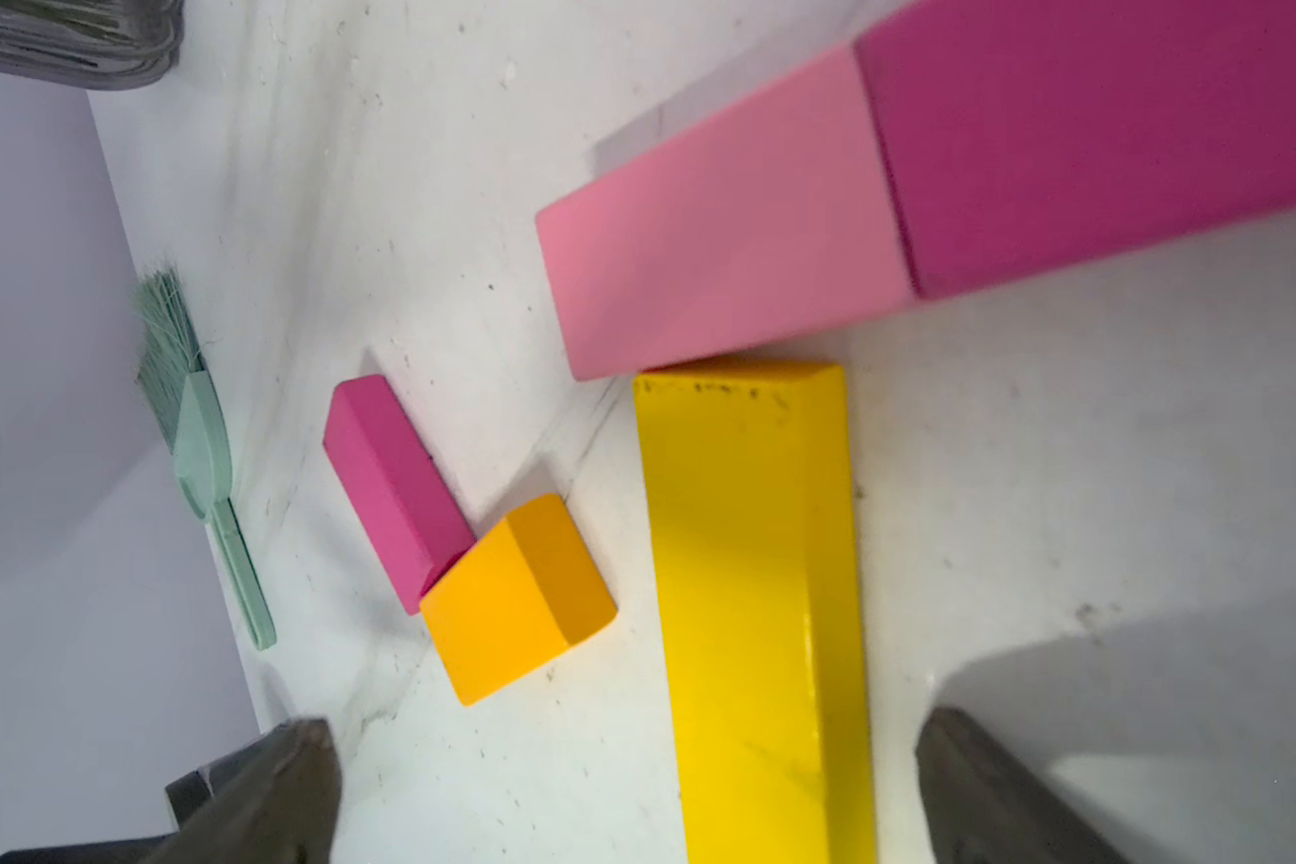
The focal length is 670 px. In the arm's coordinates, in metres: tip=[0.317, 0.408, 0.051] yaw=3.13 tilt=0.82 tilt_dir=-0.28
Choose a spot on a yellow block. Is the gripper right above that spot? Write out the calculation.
Yellow block: at (755, 632)
Going straight down, the gripper lands at: (710, 686)
Error right in the picture: about 0.008 m
Error up in the picture: about 0.013 m
Picture right, in the arm's axes = (cos(yaw), sin(yaw)) = (cos(3.13), sin(3.13)) = (-1.000, 0.012)
Picture up, in the arm's axes = (-sin(yaw), cos(yaw)) = (-0.012, -1.000)
Move = error right * picture right + error up * picture up = 0.008 * (-1.000, 0.012) + 0.013 * (-0.012, -1.000) = (-0.008, -0.013) m
Target = tip + move = (0.317, 0.408) + (-0.008, -0.013) = (0.309, 0.395) m
Distance to move = sqrt((-0.008)^2 + (-0.013)^2) = 0.015 m
Lined up (within 0.02 m)? 0.015 < 0.02, so yes
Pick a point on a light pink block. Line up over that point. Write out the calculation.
Light pink block: at (724, 234)
Going straight down, the gripper lands at: (710, 686)
Error right in the picture: about 0.001 m
Error up in the picture: about 0.067 m
Picture right, in the arm's axes = (cos(yaw), sin(yaw)) = (cos(3.13), sin(3.13)) = (-1.000, 0.012)
Picture up, in the arm's axes = (-sin(yaw), cos(yaw)) = (-0.012, -1.000)
Move = error right * picture right + error up * picture up = 0.001 * (-1.000, 0.012) + 0.067 * (-0.012, -1.000) = (-0.002, -0.067) m
Target = tip + move = (0.317, 0.408) + (-0.002, -0.067) = (0.315, 0.341) m
Distance to move = sqrt((-0.002)^2 + (-0.067)^2) = 0.067 m
Already lined up (within 0.02 m)? 0.067 >= 0.02, so no
